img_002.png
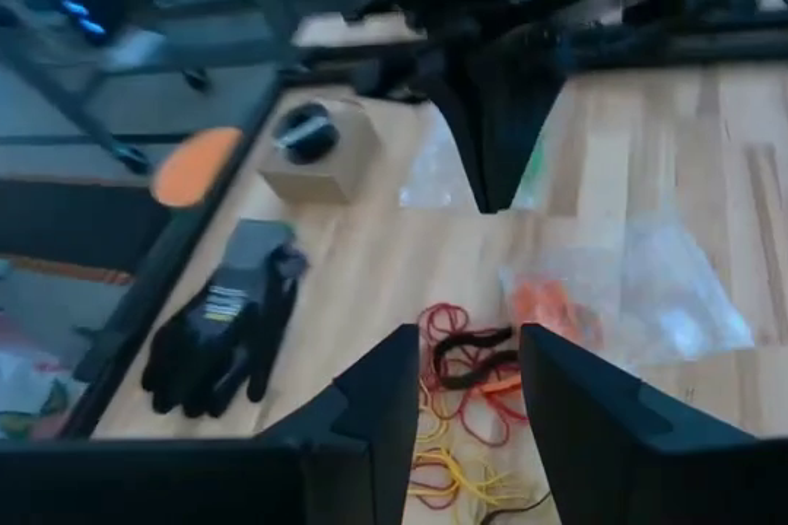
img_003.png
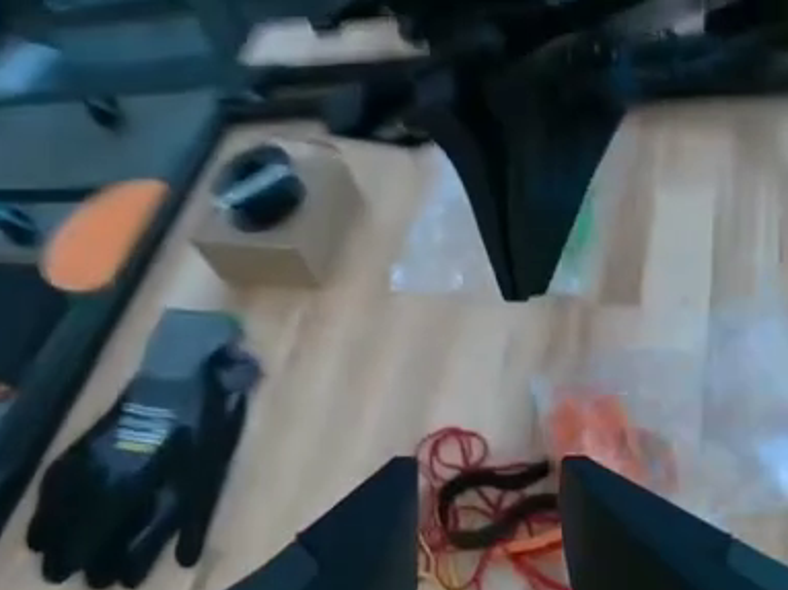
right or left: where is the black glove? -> Left
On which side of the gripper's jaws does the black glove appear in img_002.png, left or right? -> Left
